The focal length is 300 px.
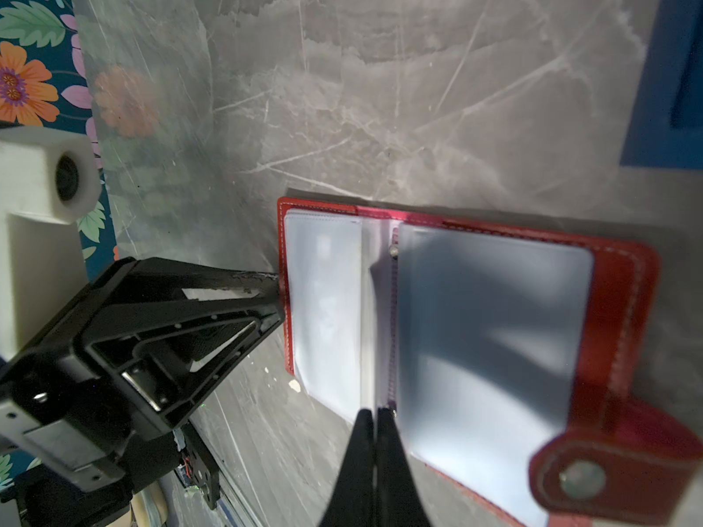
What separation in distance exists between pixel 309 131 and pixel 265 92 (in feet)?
0.136

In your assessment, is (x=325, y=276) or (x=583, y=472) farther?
(x=325, y=276)

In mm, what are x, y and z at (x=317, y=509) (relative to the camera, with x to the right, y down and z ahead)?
(-7, 47, 62)

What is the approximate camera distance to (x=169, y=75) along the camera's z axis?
24.1 cm

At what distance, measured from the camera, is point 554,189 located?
84 millimetres

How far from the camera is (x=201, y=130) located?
0.731 ft

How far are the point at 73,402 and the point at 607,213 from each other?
0.206 m

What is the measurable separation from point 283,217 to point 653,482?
166 mm

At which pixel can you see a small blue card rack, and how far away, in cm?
(684, 90), 5.9 cm

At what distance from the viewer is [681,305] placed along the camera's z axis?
0.071m

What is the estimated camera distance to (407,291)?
12.2 cm

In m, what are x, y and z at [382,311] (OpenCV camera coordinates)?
(0.014, 0.020, 0.132)

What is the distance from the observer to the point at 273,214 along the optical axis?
0.181 meters

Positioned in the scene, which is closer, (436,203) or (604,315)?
(604,315)

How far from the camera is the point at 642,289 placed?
74mm

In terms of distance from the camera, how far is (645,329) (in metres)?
0.076

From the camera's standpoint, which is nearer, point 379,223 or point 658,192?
point 658,192

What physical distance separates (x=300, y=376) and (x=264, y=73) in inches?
6.57
